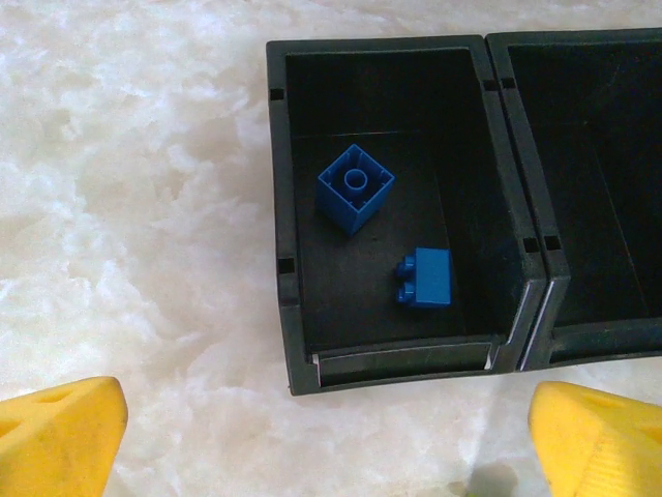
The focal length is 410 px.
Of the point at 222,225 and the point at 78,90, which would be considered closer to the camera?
the point at 222,225

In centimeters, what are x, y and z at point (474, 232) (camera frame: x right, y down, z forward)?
(8.5, -1.1, 23.0)

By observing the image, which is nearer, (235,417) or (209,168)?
(235,417)

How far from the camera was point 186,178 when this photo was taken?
0.27m

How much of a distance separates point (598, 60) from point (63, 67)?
35.9cm

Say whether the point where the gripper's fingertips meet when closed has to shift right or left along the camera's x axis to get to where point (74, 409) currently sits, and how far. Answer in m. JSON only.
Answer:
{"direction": "left", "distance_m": 0.049}

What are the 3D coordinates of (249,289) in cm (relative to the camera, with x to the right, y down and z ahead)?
(-4.6, 2.3, 25.4)

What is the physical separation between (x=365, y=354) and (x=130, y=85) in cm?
25.3

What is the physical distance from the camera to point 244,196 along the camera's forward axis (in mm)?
272

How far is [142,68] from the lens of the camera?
29.9 cm

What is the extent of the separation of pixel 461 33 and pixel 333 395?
29.3 centimetres

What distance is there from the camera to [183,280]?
0.831 ft

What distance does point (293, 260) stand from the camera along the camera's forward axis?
17.9 centimetres

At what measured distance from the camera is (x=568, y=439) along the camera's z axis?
81 mm

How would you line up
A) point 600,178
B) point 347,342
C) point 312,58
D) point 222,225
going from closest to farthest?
point 312,58
point 347,342
point 222,225
point 600,178

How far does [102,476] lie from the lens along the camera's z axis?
0.286 feet

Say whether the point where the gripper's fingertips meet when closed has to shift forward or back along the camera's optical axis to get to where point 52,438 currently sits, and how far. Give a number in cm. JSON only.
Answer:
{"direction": "back", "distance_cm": 2.3}

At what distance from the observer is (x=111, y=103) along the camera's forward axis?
0.29 metres

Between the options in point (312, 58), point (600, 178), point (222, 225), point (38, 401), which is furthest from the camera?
point (600, 178)

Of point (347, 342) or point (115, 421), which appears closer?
point (115, 421)

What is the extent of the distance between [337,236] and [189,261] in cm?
9.5

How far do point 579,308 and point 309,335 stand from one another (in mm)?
173

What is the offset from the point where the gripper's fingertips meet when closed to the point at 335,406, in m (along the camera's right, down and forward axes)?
(0.006, 0.055, 0.142)

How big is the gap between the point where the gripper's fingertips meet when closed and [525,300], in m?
0.13

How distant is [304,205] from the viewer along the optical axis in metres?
0.27

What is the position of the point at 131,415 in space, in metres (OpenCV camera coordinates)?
(-0.109, 0.093, 0.229)

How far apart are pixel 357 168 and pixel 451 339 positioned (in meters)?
0.11
